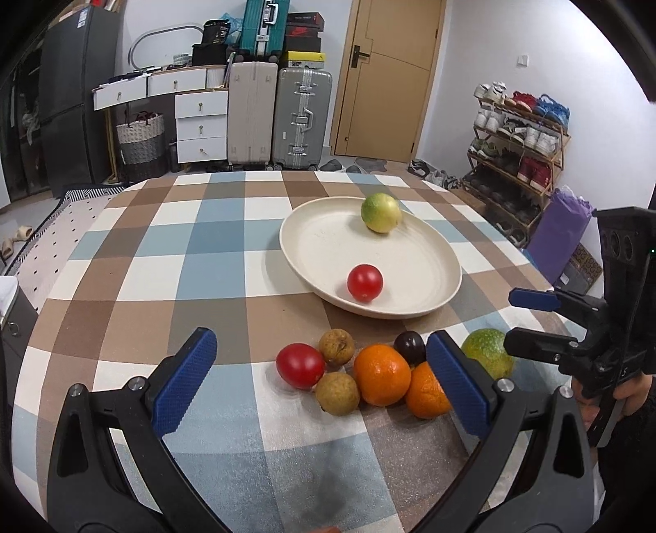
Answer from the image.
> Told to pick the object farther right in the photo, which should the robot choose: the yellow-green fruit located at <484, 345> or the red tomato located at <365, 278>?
The yellow-green fruit.
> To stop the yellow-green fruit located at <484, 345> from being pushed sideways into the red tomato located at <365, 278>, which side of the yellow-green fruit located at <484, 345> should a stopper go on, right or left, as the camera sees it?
Left.
